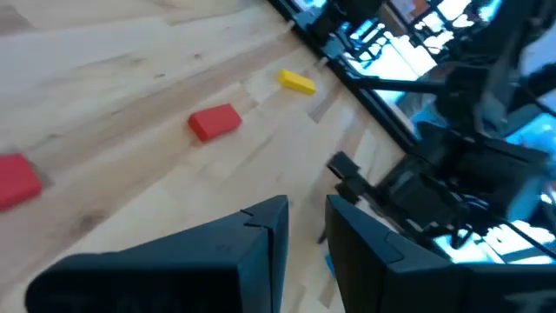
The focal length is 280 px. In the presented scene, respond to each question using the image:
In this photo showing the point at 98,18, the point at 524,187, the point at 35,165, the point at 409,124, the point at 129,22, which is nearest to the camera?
the point at 35,165

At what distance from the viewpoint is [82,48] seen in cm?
27.9

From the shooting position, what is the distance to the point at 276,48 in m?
0.53

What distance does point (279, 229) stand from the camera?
0.08 m

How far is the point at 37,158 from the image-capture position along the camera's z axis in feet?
0.69

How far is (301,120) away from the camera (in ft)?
1.52

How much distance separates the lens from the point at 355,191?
1.111ft

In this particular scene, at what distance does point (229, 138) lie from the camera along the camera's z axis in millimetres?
344

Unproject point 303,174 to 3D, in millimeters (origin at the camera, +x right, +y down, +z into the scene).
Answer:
(32, 21, 399)

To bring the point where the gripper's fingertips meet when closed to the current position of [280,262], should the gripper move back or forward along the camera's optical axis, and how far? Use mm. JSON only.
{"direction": "back", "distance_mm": 38}

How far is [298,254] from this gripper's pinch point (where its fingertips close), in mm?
231

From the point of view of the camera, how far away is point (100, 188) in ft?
0.74

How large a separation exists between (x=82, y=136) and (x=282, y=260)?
0.24 metres

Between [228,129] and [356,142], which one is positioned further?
[356,142]

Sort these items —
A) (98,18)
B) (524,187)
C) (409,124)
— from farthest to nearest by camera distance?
1. (409,124)
2. (98,18)
3. (524,187)

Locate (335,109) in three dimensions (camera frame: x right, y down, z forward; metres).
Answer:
(0.109, -0.098, 0.560)

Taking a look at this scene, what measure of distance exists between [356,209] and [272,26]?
56.0cm

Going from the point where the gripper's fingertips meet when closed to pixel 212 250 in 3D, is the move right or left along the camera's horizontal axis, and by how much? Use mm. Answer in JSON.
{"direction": "left", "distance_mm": 23}

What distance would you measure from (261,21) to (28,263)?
518 millimetres

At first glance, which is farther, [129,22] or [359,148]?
[359,148]

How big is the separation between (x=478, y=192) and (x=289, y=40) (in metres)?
0.45

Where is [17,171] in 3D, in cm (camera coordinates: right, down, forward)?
(-17.7, 0.8, 18.8)

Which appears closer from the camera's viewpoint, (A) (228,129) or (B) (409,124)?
(A) (228,129)

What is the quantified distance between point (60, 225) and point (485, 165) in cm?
38.8

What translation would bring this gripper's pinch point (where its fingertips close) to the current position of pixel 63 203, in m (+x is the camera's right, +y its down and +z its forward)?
(-0.170, 0.014, 0.096)

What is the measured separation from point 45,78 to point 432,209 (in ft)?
1.25

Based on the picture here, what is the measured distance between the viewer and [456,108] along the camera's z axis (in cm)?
32.4
